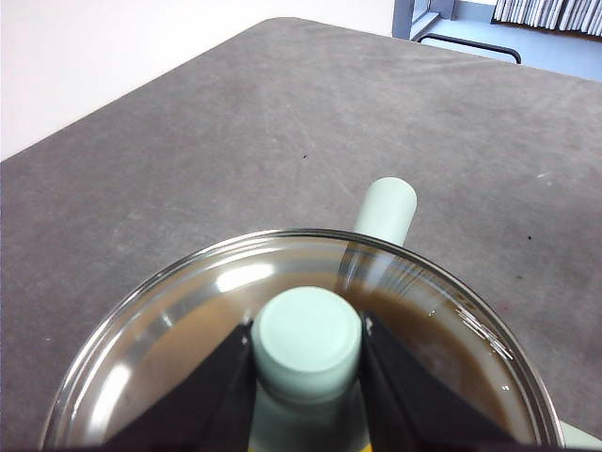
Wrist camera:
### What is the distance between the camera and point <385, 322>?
Around 16.4 centimeters.

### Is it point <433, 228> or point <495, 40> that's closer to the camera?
Point <433, 228>.

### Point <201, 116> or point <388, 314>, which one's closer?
Point <388, 314>.

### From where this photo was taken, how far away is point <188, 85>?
Around 60.8 centimeters.

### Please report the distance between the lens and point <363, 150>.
Around 49.3 centimeters.

